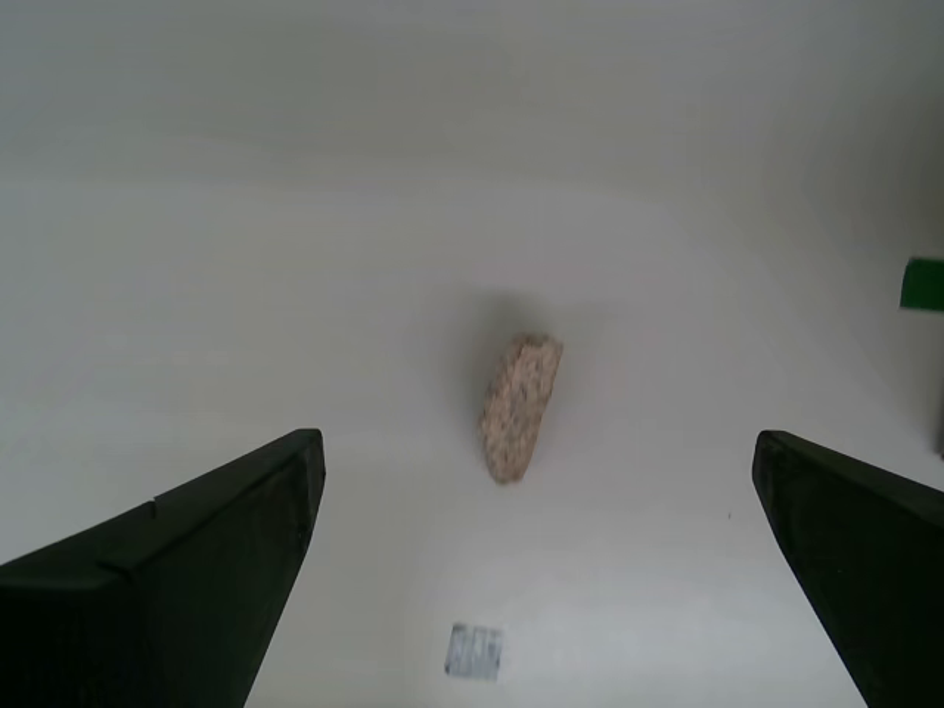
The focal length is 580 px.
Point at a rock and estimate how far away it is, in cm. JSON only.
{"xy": [522, 384], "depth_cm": 23.3}
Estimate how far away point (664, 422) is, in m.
0.274
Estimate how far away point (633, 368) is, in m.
0.271
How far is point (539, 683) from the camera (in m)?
0.277
